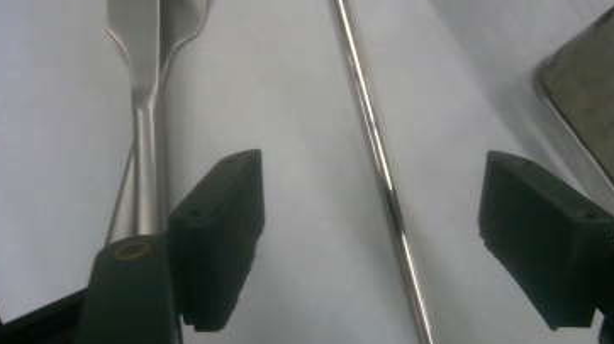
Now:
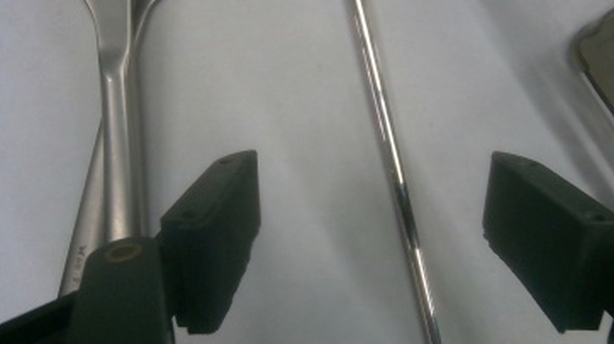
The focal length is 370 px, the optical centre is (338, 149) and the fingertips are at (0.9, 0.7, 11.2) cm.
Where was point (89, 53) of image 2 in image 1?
[122, 91]
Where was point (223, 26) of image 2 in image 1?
[235, 65]
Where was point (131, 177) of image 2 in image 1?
[157, 195]
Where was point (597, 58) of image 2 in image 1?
[558, 85]
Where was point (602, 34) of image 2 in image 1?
[559, 66]
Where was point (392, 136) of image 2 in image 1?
[384, 158]
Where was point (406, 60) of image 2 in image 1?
[394, 91]
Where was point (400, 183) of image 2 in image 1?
[390, 190]
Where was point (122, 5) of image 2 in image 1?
[153, 49]
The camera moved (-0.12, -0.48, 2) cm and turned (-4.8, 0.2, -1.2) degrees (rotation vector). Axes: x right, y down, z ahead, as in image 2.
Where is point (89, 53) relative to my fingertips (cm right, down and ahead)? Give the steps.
Match in image 1: (122, 91)
Lens distortion: small
Corrected for the turn = (122, 91) rotated by (4.8, -0.2, 1.2) degrees = (118, 54)
Shift in x = 118 - 89 = 29 px
Pixels from centre = 118 - 338 = -220 px
Depth = (focal length * move right - pixels from centre * move ahead) / shift = (370 * (-0.12) - (-220) * 2) / 29 = (-44.4 - (-440)) / 29 = 395.6 / 29 = 13.6 cm
Right of the camera = (x - centre x) * depth / focal length = (89 - 338) * 13.6 / 370 = -9.2 cm
Down from the camera = (y - centre y) * depth / focal length = (53 - 149) * 13.6 / 370 = -3.5 cm
Offset = (right, down, depth) - fingertips = (-9.2, -3.5, 13.6) - (0.9, 0.7, 11.2) = (-10.1, -4.2, 2.4) cm
Between the fingers? no
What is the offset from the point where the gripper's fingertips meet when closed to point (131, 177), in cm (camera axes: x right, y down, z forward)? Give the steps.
Match in image 1: (157, 195)
Lens distortion: small
Corrected for the turn = (157, 195) rotated by (4.8, -0.2, 1.2) degrees = (156, 160)
Shift in x = 156 - 131 = 25 px
Pixels from centre = 156 - 338 = -182 px
Depth = (focal length * move right - pixels from centre * move ahead) / shift = (370 * (-0.12) - (-182) * 2) / 25 = (-44.4 - (-364)) / 25 = 319.6 / 25 = 12.8 cm
Right of the camera = (x - centre x) * depth / focal length = (131 - 338) * 12.8 / 370 = -7.2 cm
Down from the camera = (y - centre y) * depth / focal length = (177 - 149) * 12.8 / 370 = 1.0 cm
Offset = (right, down, depth) - fingertips = (-7.2, 1.0, 12.8) - (0.9, 0.7, 11.2) = (-8.1, 0.3, 1.6) cm
Between the fingers? no
